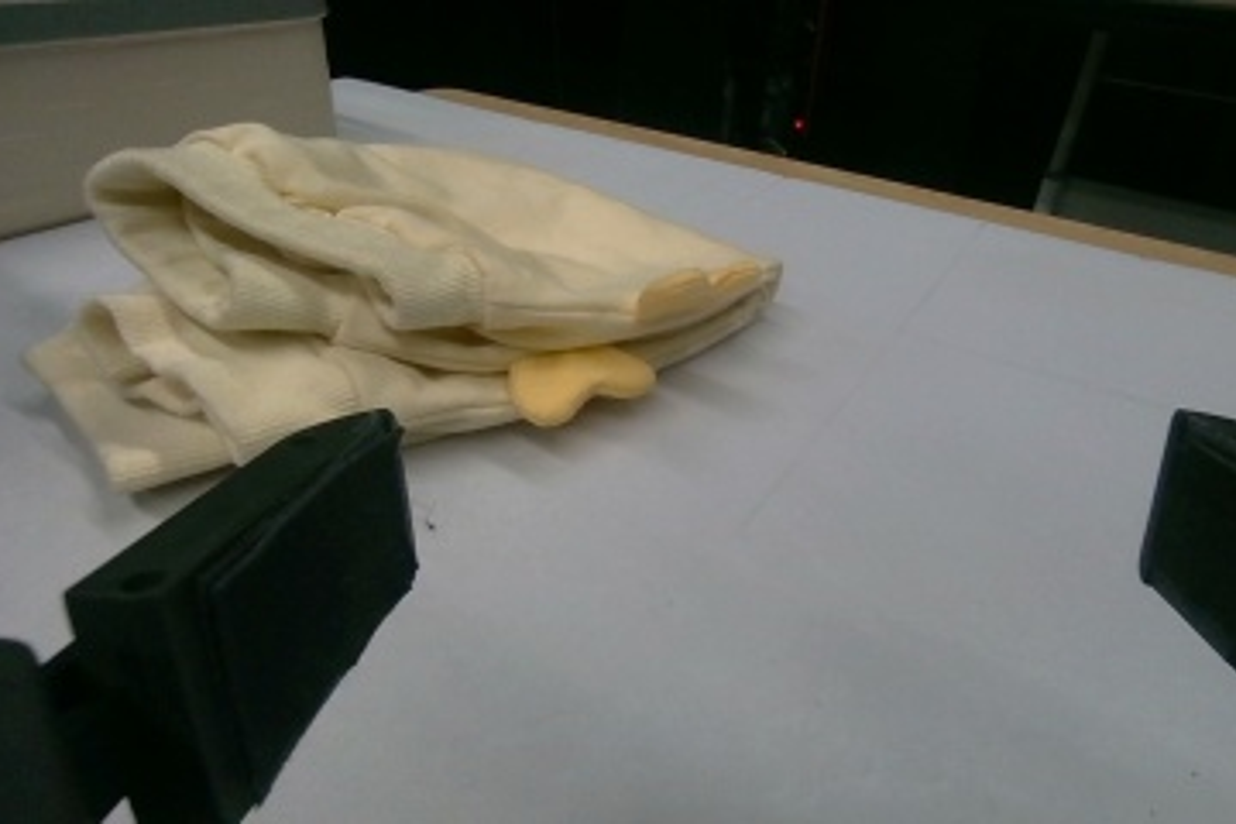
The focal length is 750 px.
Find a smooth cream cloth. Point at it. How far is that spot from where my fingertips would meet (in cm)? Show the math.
Where the fingertips would meet: pixel (771, 455), depth ≈ 11.2 cm
Smooth cream cloth: pixel (417, 283), depth ≈ 19.3 cm
Forward = object depth - fingertip depth = 19.3 - 11.2 = 8.1 cm
Right of the fingertips ≈ -8.5 cm
Down from the fingertips ≈ -4.0 cm
Straight-line distance = sqrt(forward^2 + right^2 + down^2) = sqrt(8.1^2 + (-8.5)^2 + (-4.0)^2) = 12.4 cm
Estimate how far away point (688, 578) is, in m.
0.184
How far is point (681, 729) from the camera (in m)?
0.150
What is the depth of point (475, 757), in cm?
14.3
